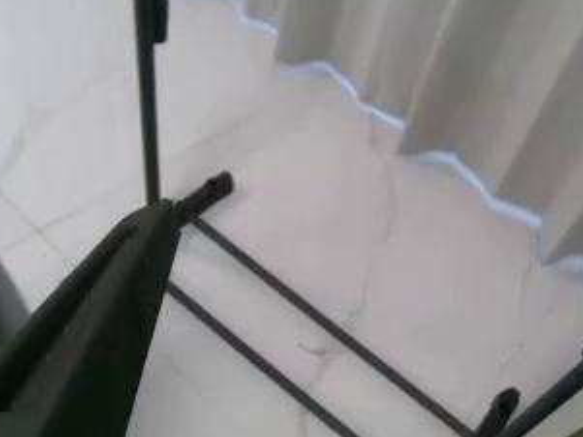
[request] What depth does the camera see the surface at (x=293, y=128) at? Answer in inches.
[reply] Looks like 58.4 inches.
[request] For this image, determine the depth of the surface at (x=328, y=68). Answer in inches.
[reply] The surface at (x=328, y=68) sits about 63.7 inches away.
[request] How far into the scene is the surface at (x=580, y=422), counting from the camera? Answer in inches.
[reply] About 43.4 inches.
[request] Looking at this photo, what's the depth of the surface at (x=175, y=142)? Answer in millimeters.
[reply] It's about 1404 millimeters away.
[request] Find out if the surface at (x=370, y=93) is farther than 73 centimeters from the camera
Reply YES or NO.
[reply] YES.
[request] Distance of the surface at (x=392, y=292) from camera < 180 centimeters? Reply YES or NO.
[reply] YES.
